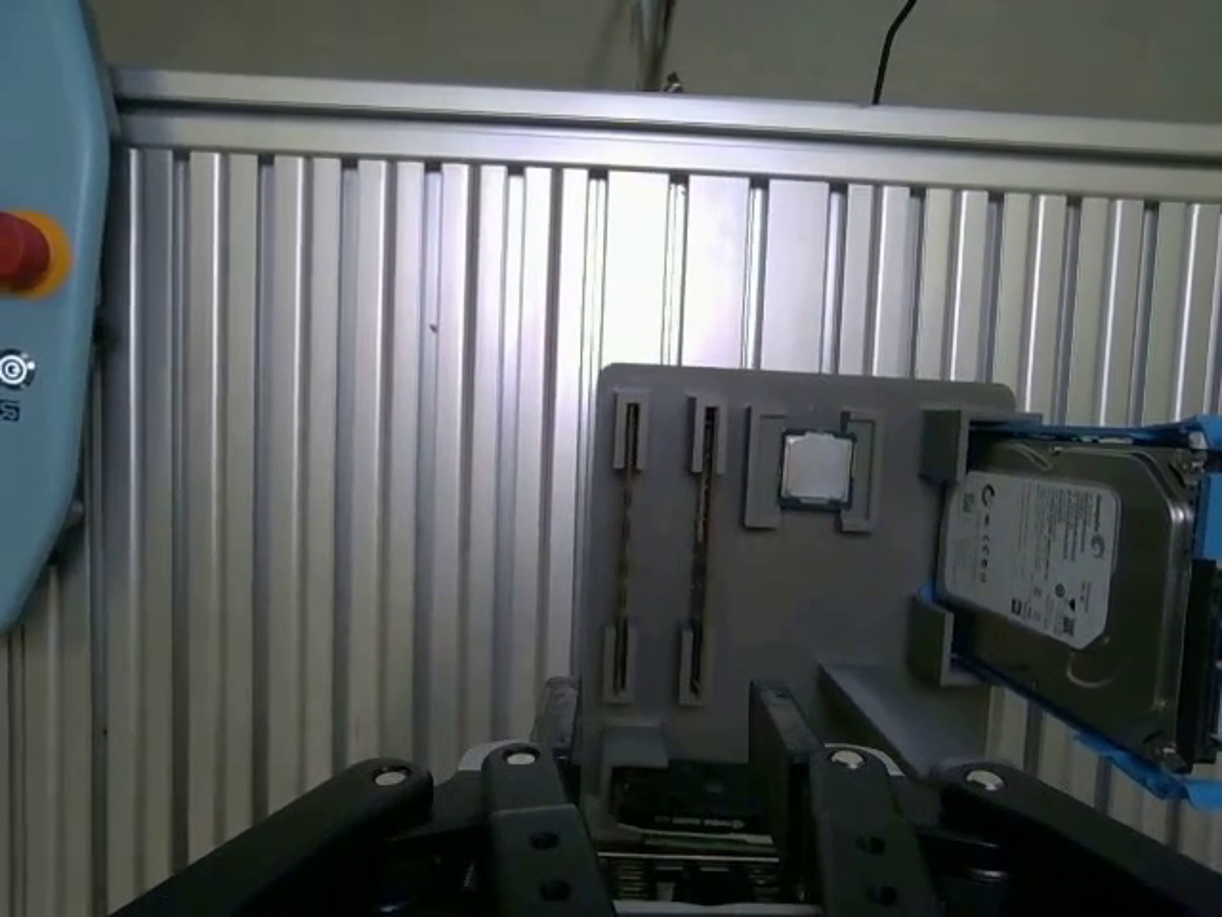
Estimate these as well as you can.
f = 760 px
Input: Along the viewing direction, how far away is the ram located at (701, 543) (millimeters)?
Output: Roughly 364 millimeters.
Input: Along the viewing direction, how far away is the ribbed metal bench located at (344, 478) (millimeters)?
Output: Roughly 369 millimeters.
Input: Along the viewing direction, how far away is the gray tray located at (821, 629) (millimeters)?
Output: Roughly 373 millimeters.
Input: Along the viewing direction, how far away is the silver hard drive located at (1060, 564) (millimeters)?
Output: Roughly 278 millimeters.
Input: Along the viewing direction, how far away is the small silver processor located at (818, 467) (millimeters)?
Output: Roughly 356 millimeters.
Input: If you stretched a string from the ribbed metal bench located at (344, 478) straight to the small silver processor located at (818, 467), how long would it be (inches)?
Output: Straight line: 9.0 inches.
